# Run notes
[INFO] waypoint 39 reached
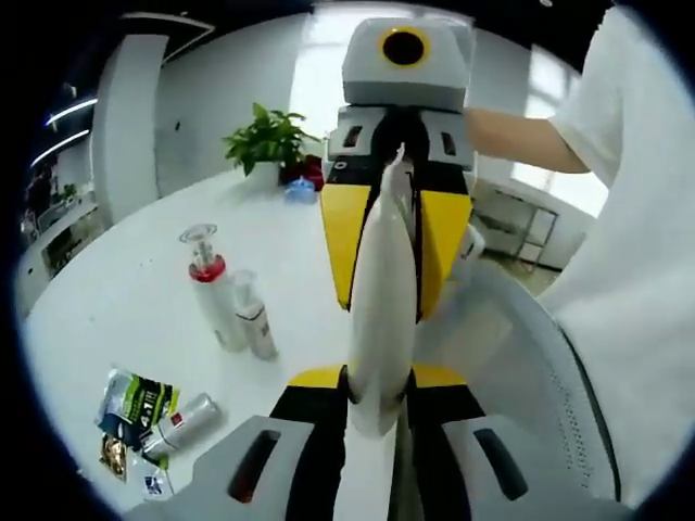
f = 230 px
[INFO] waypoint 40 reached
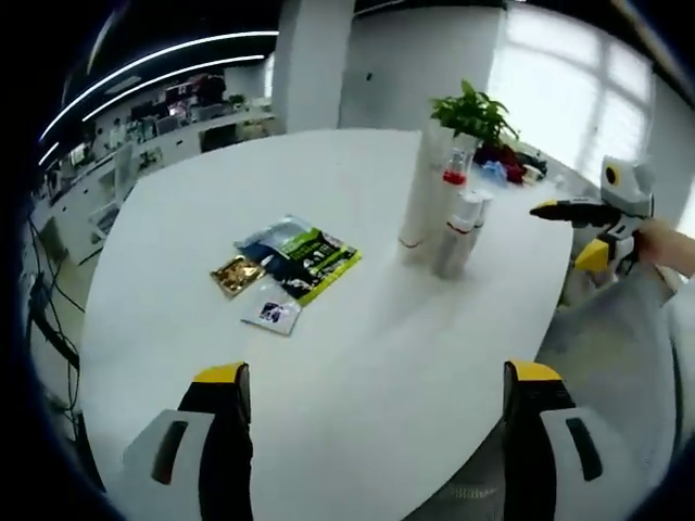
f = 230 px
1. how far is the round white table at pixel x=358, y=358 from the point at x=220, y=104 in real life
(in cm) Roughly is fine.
Going straight from the point at x=220, y=104 to the round white table at pixel x=358, y=358 covers 383 cm.
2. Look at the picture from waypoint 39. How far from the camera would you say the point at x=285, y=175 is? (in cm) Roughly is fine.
Relative to the camera, the point at x=285, y=175 sits at a depth of 91 cm.
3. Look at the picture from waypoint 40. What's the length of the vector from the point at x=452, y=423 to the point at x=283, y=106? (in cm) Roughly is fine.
The point at x=283, y=106 lies at a distance from the point at x=452, y=423 of about 294 cm.
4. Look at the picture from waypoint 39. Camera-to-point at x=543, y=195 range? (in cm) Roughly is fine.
Measured from the camera, the point at x=543, y=195 is 187 cm away.
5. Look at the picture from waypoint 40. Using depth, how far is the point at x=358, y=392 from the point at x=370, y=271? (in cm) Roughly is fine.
The estimated distance from the point at x=370, y=271 to the point at x=358, y=392 is 16 cm.
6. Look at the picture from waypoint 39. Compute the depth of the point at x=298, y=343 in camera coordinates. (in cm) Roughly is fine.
The estimated depth of the point at x=298, y=343 from the camera is 29 cm.
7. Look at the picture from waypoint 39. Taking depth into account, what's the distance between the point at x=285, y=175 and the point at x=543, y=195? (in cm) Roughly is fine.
The 3D distance between the point at x=285, y=175 and the point at x=543, y=195 comes to 248 cm.
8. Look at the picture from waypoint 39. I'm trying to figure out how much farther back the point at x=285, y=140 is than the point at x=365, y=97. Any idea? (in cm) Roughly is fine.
The extra depth of the point at x=285, y=140 over the point at x=365, y=97 is 66 cm.
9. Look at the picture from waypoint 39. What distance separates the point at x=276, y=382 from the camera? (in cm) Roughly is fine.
The distance from the camera to the point at x=276, y=382 is 23 cm.
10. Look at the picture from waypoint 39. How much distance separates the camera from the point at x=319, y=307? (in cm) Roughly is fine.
The photo places the point at x=319, y=307 at a depth of 36 cm.
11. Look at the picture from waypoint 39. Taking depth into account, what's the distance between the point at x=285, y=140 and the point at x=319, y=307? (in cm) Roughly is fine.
Measured point to point, the point at x=285, y=140 and the point at x=319, y=307 are 77 cm apart.
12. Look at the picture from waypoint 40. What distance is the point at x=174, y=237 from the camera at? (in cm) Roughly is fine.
The point at x=174, y=237 has a depth from the camera of 30 cm.
